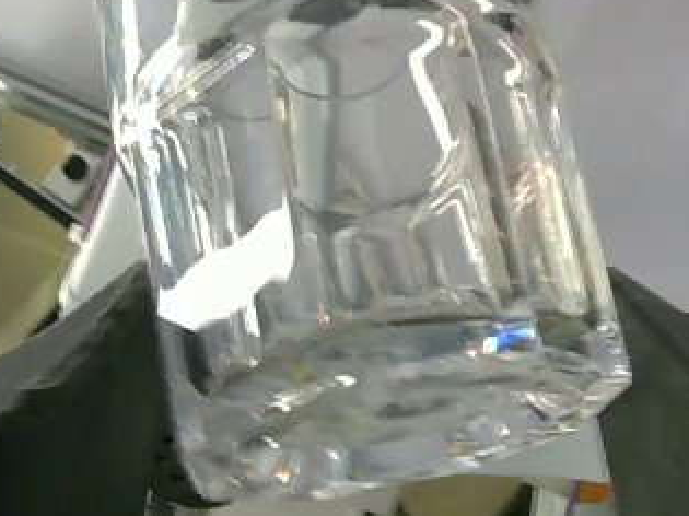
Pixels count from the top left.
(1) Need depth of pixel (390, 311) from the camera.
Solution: Approximately 0.096 m.
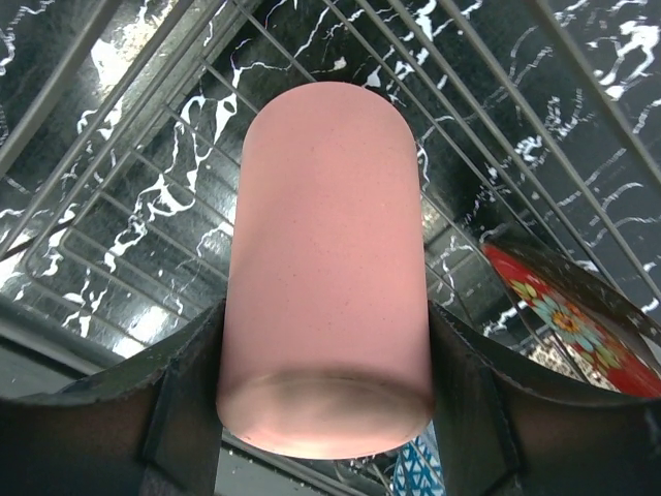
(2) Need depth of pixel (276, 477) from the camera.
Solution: Approximately 0.393 m.
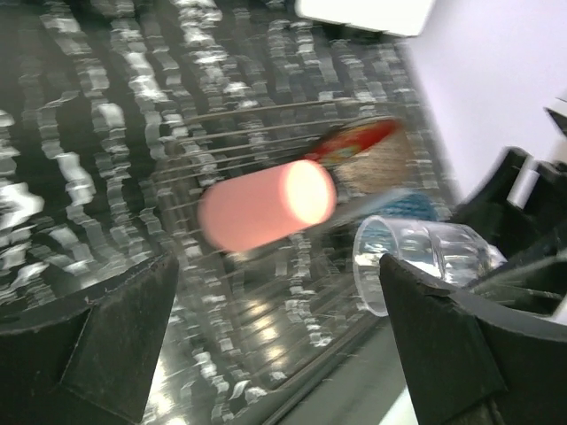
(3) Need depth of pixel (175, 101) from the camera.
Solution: Approximately 0.422 m.
